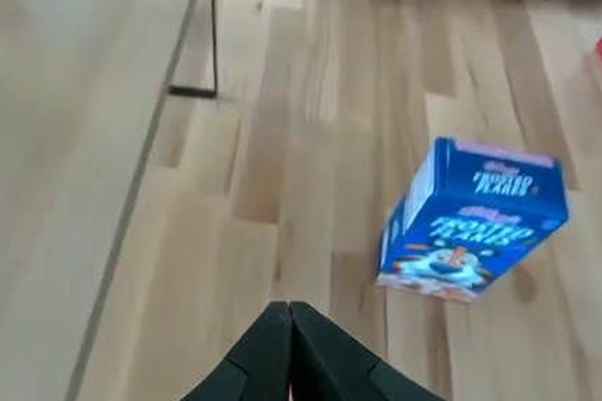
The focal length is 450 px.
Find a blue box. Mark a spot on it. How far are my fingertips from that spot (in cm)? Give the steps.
Where the fingertips would meet: pixel (293, 324), depth ≈ 11.0 cm
Blue box: pixel (482, 207), depth ≈ 24.9 cm
Ahead = object depth - fingertip depth = 24.9 - 11.0 = 13.9 cm
Right of the fingertips ≈ 11.7 cm
Down from the fingertips ≈ -4.0 cm
Straight-line distance = sqrt(ahead^2 + right^2 + down^2) = sqrt(13.9^2 + 11.7^2 + (-4.0)^2) = 18.6 cm
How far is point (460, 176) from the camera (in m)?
0.25
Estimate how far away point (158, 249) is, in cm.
35.7
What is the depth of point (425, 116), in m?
0.44
